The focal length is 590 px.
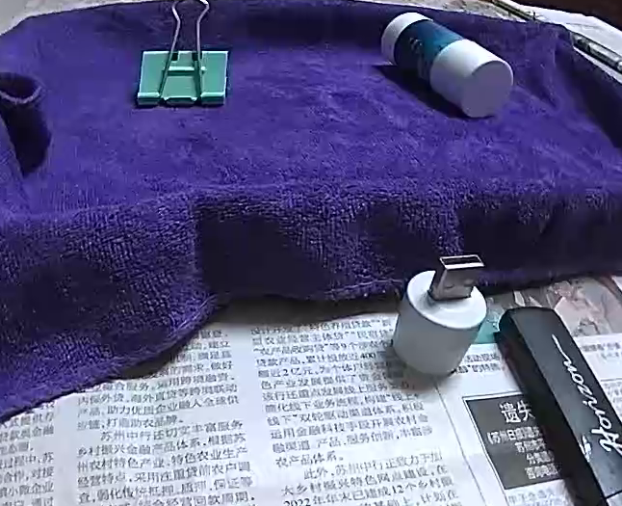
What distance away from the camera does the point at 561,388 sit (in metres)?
0.153

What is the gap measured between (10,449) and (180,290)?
6.1 centimetres

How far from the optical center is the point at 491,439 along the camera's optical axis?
0.490 feet

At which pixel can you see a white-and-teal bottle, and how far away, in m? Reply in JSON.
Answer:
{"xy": [448, 64], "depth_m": 0.291}

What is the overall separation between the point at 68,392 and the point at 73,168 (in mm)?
109

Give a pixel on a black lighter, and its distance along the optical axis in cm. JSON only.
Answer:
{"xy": [578, 421], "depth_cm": 14.4}

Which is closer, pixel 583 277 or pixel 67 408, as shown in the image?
pixel 67 408

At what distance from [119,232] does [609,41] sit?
0.612 metres

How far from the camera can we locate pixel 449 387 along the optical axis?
162mm

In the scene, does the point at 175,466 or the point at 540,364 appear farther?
the point at 540,364

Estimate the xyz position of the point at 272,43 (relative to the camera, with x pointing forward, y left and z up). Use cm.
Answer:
(32.9, 2.4, 12.2)

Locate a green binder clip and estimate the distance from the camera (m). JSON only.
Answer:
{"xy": [184, 74], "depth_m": 0.270}

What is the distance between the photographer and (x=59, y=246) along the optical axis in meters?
0.141

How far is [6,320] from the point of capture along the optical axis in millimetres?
138

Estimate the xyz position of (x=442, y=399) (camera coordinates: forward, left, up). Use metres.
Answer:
(0.158, -0.037, -0.040)

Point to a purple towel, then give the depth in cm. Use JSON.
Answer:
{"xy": [289, 198], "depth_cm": 16.0}

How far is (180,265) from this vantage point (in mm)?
150

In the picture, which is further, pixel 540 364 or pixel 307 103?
pixel 307 103

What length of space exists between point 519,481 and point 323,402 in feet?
0.185

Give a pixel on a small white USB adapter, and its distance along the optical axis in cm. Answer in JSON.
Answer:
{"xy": [441, 320], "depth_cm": 15.2}

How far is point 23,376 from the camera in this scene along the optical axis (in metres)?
0.139

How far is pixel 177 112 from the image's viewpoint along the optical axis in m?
0.265
